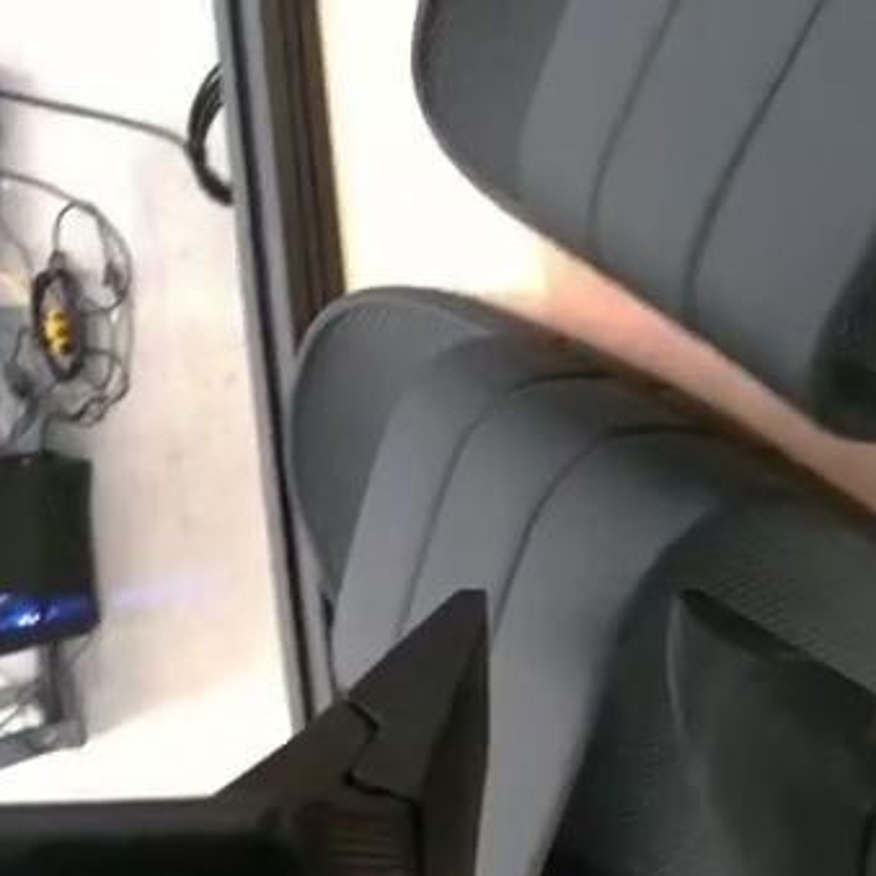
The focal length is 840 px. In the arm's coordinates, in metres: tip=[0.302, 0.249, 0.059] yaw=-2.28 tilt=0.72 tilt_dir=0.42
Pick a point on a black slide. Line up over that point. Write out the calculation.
Black slide: pixel (520, 492)
Spot straight below the gripper: (577, 618)
Gap right in the image ≈ -0.012 m
Gap up in the image ≈ 0.016 m
Image right, in the arm's axes = (cos(yaw), sin(yaw)) = (cos(-2.28), sin(-2.28)) = (-0.651, -0.759)
Image up, in the arm's axes = (-sin(yaw), cos(yaw)) = (0.759, -0.651)
Move = gap right * image right + gap up * image up = -0.012 * (-0.651, -0.759) + 0.016 * (0.759, -0.651) = (0.020, -0.001) m
New position = tip + move = (0.302, 0.249) + (0.020, -0.001) = (0.322, 0.248) m
Length of the move = sqrt(0.020^2 + (-0.001)^2) = 0.02002 m
Lined up already (within 0.02 m)? 0.02002 >= 0.02, so no
